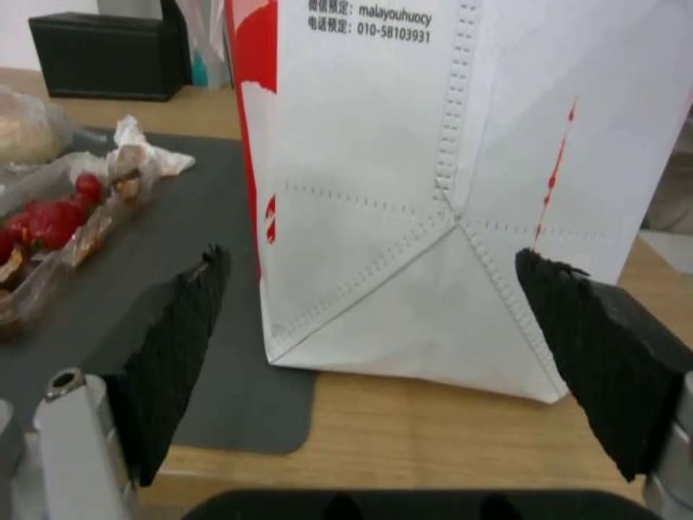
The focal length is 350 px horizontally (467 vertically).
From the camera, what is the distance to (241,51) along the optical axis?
19.3cm

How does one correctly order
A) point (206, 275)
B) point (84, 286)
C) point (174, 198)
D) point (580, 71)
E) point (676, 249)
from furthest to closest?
point (676, 249)
point (174, 198)
point (84, 286)
point (580, 71)
point (206, 275)

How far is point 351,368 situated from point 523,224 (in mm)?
121

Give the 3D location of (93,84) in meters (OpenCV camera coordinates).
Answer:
(-0.452, -0.237, 0.625)

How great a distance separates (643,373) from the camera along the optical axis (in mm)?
77

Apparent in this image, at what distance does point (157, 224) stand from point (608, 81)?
1.182 feet

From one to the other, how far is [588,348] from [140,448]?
0.110 meters

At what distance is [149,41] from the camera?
24.05 inches

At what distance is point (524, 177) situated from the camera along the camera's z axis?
17.2 cm

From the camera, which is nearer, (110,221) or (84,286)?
(84,286)

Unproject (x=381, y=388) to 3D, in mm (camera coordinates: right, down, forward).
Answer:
(24, 65, 240)

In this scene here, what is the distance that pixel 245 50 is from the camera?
189 millimetres

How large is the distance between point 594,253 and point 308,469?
0.181 m

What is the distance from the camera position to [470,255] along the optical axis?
0.618 feet

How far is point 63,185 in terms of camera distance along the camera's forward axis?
1.211 feet

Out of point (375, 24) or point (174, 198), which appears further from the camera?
point (174, 198)

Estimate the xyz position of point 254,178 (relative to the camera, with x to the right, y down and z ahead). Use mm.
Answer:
(-56, -38, 213)

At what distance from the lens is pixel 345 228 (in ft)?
0.632

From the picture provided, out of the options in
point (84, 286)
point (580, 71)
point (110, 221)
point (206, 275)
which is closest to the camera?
point (206, 275)

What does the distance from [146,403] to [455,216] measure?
151mm

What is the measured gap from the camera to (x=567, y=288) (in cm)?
10.0

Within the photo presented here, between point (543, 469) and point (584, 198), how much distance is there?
123 millimetres

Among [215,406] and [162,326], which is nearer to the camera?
[162,326]
